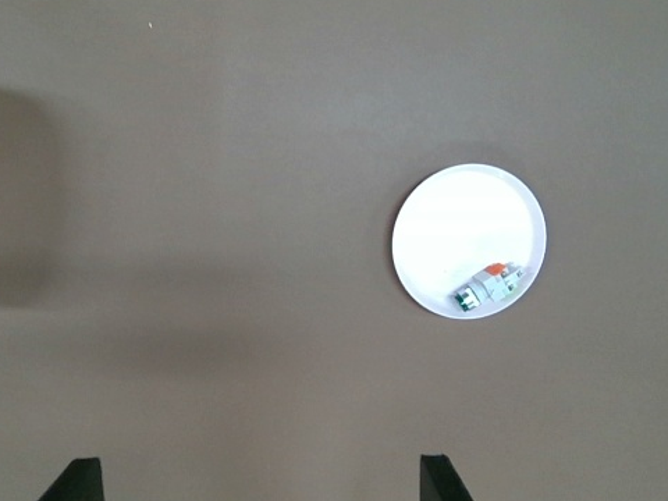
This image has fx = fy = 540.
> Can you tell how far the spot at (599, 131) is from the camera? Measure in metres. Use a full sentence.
Along the camera's viewing axis, the spot at (599, 131) is 0.666 m out.
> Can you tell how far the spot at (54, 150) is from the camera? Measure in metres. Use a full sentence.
Along the camera's viewing axis, the spot at (54, 150) is 0.607 m out.
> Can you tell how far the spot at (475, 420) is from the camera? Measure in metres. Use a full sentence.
Along the camera's viewing axis, the spot at (475, 420) is 0.701 m out.
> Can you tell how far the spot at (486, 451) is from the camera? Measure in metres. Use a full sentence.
Along the camera's viewing axis, the spot at (486, 451) is 0.708 m out.
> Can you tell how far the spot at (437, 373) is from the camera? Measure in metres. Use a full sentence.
Along the camera's viewing axis, the spot at (437, 373) is 0.687 m out.
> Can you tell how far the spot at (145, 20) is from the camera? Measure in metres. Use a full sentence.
Along the camera's viewing axis, the spot at (145, 20) is 0.599 m out.
